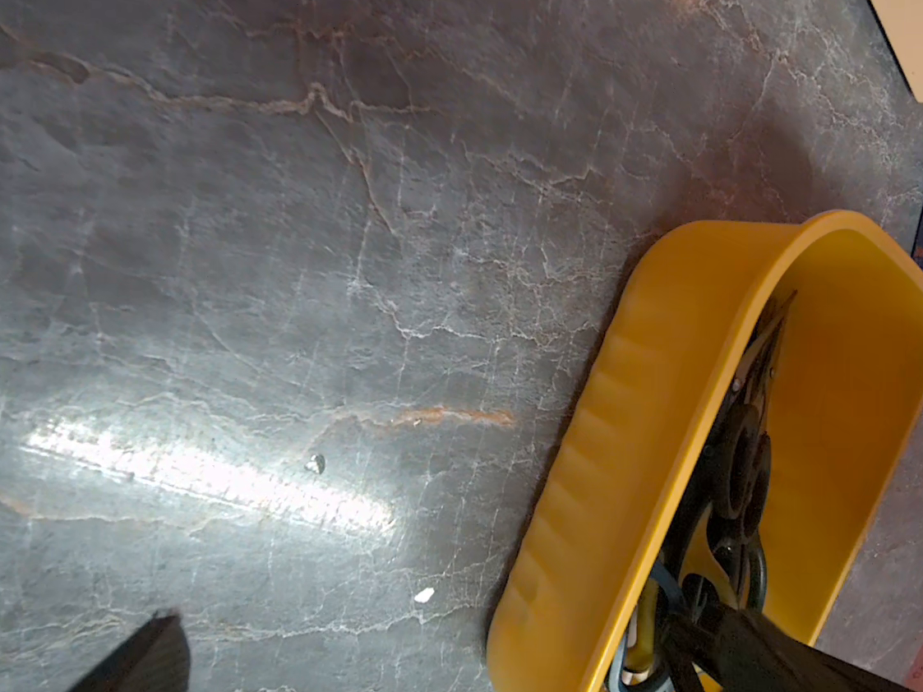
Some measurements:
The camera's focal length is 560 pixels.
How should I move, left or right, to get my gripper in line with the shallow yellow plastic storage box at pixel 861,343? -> Right
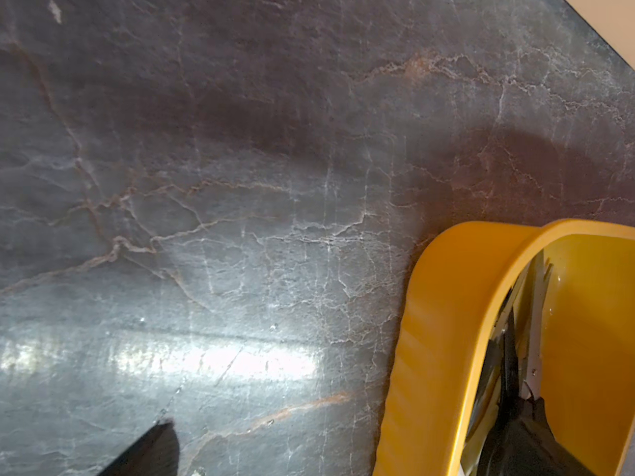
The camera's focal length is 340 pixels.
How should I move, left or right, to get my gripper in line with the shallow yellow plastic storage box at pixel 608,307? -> Right
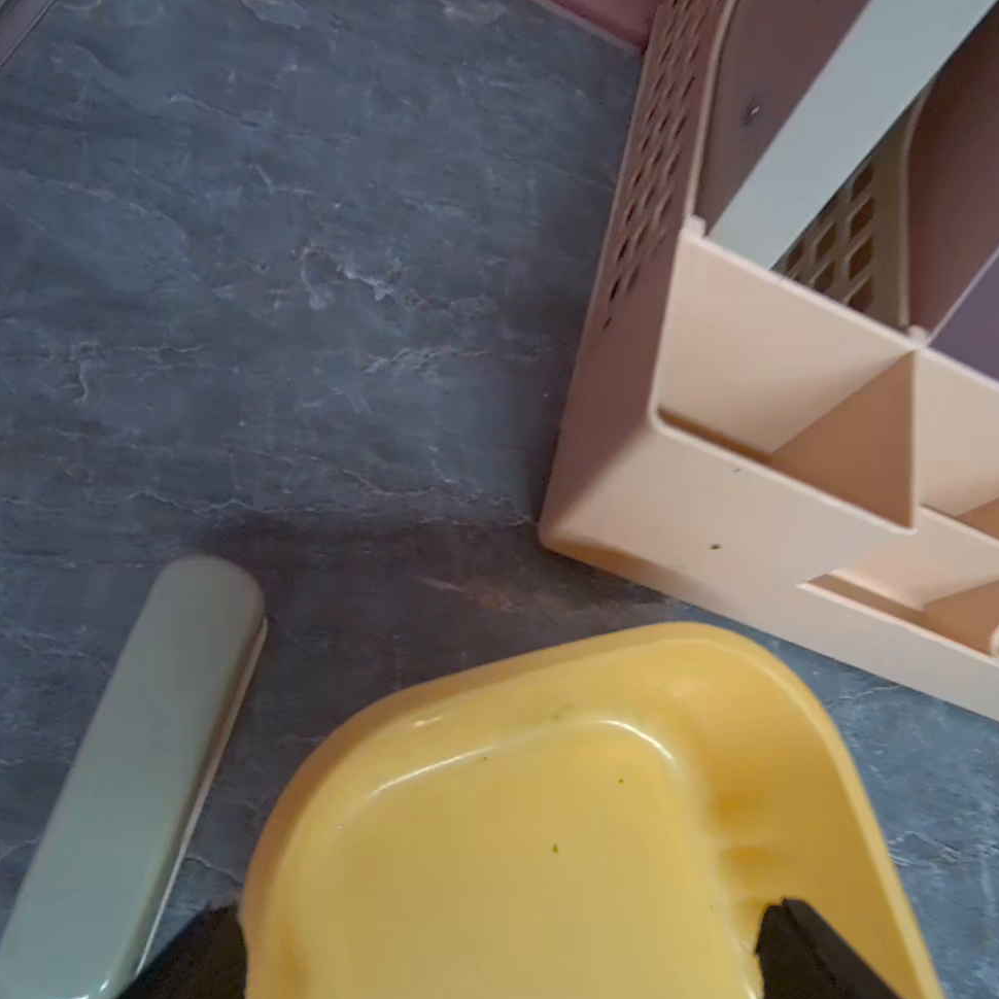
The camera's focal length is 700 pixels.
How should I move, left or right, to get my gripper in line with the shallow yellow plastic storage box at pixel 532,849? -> Right
